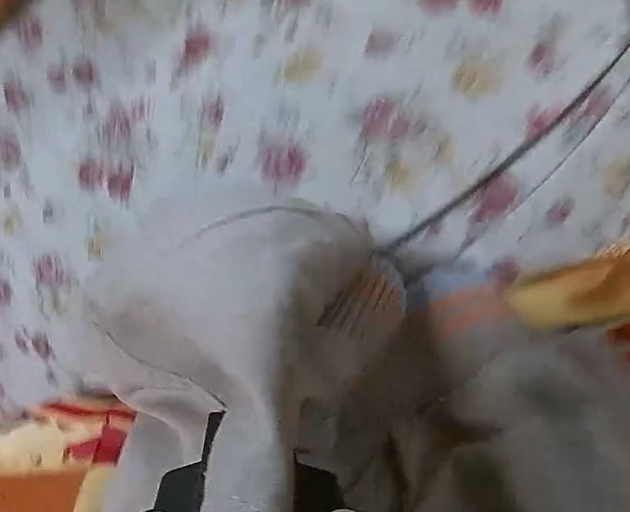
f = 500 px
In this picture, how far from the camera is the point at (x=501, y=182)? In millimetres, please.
About 257 mm.
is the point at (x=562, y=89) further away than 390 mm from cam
no
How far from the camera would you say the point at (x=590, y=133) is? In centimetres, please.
Its depth is about 24.0 cm.
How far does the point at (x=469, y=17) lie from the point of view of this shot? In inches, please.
9.8 in, roughly.
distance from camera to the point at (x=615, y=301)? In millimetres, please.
The depth is 231 mm.
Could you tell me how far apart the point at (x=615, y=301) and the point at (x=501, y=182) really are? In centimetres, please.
Somewhere around 9.0 cm.
